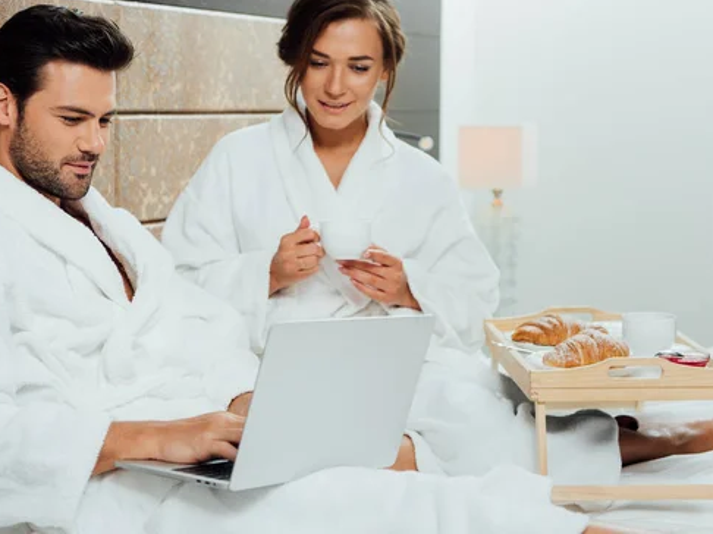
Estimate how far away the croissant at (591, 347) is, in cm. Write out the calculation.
Edges: (542, 361), (625, 343)
Actual size ≈ 16.1 cm
Size in pixels = √((625 - 542)² + (361 - 343)²) = 85 px
Focal length ≈ 1220 px
Distance = focal length · actual size / size in pixels = 1220 · 16.1 / 85 = 231.1 cm
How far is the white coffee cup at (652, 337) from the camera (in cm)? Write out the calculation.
Edges: (622, 334), (676, 334)
Actual size ≈ 10.9 cm
Size in pixels = 676 - 622 = 54 px
Distance = focal length · actual size / size in pixels = 1220 · 10.9 / 54 = 246.3 cm
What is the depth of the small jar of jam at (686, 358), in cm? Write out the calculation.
Edges: (656, 356), (710, 358)
Actual size ≈ 10.2 cm
Size in pixels = √((710 - 656)² + (358 - 356)²) = 54 px
Distance = focal length · actual size / size in pixels = 1220 · 10.2 / 54 = 230.4 cm
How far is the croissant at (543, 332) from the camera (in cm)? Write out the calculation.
Edges: (513, 330), (582, 330)
Actual size ≈ 14.2 cm
Size in pixels = 582 - 513 = 69 px
Distance = focal length · actual size / size in pixels = 1220 · 14.2 / 69 = 251.1 cm
